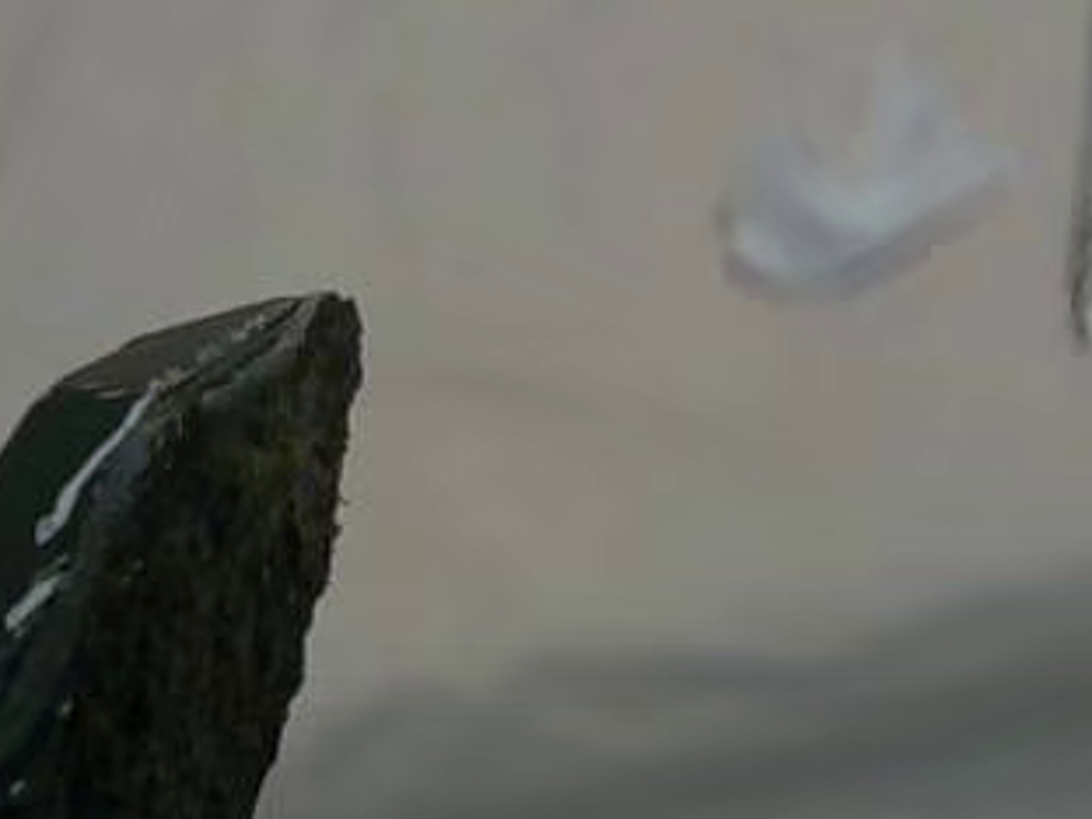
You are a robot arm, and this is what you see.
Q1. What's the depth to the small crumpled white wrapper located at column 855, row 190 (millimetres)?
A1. around 430mm

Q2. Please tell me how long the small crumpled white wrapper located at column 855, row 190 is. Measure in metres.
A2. around 0.084m

